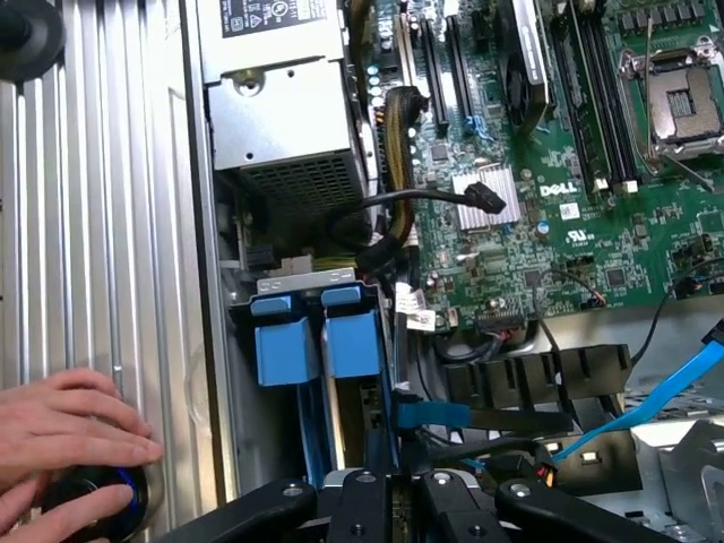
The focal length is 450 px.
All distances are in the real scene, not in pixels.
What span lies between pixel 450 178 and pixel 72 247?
334 mm

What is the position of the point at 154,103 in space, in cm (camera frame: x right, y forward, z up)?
(-19.0, 40.6, 16.0)

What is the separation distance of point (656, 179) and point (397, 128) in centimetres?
20.9

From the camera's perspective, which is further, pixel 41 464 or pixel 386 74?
pixel 386 74

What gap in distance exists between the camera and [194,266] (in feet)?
1.253

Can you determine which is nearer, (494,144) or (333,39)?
(333,39)

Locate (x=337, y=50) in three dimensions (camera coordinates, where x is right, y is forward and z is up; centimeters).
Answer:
(-1.1, 20.5, 10.5)

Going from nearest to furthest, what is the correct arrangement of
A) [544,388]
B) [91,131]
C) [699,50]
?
1. [544,388]
2. [699,50]
3. [91,131]

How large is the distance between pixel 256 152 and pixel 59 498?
0.286 m

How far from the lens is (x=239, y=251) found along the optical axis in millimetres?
219

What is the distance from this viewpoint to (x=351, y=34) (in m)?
0.312

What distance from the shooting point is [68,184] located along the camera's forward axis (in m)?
0.403

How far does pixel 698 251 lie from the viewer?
0.310 meters

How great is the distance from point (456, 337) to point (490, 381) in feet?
0.280

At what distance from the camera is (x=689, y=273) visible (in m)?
0.317

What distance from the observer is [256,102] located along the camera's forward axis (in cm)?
20.7

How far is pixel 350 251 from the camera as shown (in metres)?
0.325
